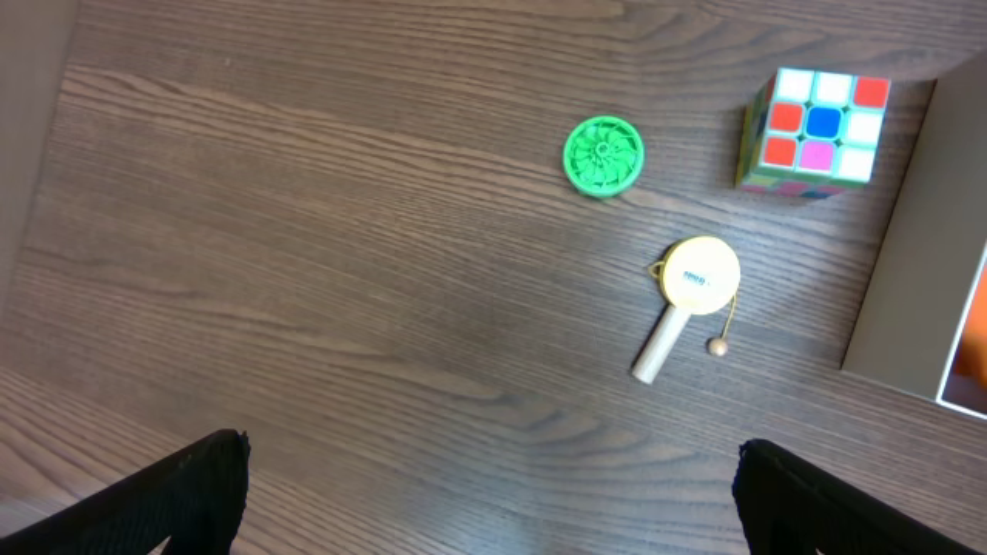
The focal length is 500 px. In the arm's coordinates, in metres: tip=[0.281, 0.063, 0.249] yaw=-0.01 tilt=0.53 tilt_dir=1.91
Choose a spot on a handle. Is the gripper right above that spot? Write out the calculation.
Handle: at (673, 321)
Where the gripper would land: (565, 343)
Offset right in the picture ≈ 0.069 m
Offset up in the picture ≈ 0.018 m
Picture right, in the arm's axes = (cos(yaw), sin(yaw)) = (cos(-0.01), sin(-0.01)) = (1.000, -0.010)
Picture up, in the arm's axes = (-sin(yaw), cos(yaw)) = (0.010, 1.000)
Move = offset right × picture right + offset up × picture up = 0.069 × (1.000, -0.010) + 0.018 × (0.010, 1.000) = (0.069, 0.017) m
Goal = tip + move = (0.281, 0.063) + (0.069, 0.017) = (0.350, 0.080) m
Length of the move = √(0.069² + 0.017²) = 0.071 m
Lined up (within 0.02 m)? 0.071 ≥ 0.02, so no
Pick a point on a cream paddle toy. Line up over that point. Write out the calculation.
Cream paddle toy: at (697, 272)
Where the gripper would land: (565, 343)
Offset right in the picture ≈ 0.084 m
Offset up in the picture ≈ 0.049 m
Picture right, in the arm's axes = (cos(yaw), sin(yaw)) = (cos(-0.01), sin(-0.01)) = (1.000, -0.010)
Picture up, in the arm's axes = (-sin(yaw), cos(yaw)) = (0.010, 1.000)
Move = offset right × picture right + offset up × picture up = 0.084 × (1.000, -0.010) + 0.049 × (0.010, 1.000) = (0.084, 0.048) m
Goal = tip + move = (0.281, 0.063) + (0.084, 0.048) = (0.365, 0.111) m
Length of the move = √(0.084² + 0.048²) = 0.097 m
Already lined up (within 0.02 m)? 0.097 ≥ 0.02, so no
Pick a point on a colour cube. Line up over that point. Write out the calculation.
Colour cube: at (813, 117)
Where the gripper would land: (565, 343)
Offset right in the picture ≈ 0.136 m
Offset up in the picture ≈ 0.130 m
Picture right, in the arm's axes = (cos(yaw), sin(yaw)) = (cos(-0.01), sin(-0.01)) = (1.000, -0.010)
Picture up, in the arm's axes = (-sin(yaw), cos(yaw)) = (0.010, 1.000)
Move = offset right × picture right + offset up × picture up = 0.136 × (1.000, -0.010) + 0.130 × (0.010, 1.000) = (0.137, 0.129) m
Goal = tip + move = (0.281, 0.063) + (0.137, 0.129) = (0.418, 0.192) m
Length of the move = √(0.137² + 0.129²) = 0.188 m
Already lined up (within 0.02 m)? 0.188 ≥ 0.02, so no
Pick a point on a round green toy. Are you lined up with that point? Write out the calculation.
Round green toy: at (605, 145)
Where the gripper would land: (565, 343)
Offset right in the picture ≈ 0.026 m
Offset up in the picture ≈ 0.129 m
Picture right, in the arm's axes = (cos(yaw), sin(yaw)) = (cos(-0.01), sin(-0.01)) = (1.000, -0.010)
Picture up, in the arm's axes = (-sin(yaw), cos(yaw)) = (0.010, 1.000)
Move = offset right × picture right + offset up × picture up = 0.026 × (1.000, -0.010) + 0.129 × (0.010, 1.000) = (0.027, 0.129) m
Goal = tip + move = (0.281, 0.063) + (0.027, 0.129) = (0.308, 0.192) m
Length of the move = √(0.027² + 0.129²) = 0.132 m
Lined up (within 0.02 m)? 0.132 ≥ 0.02, so no
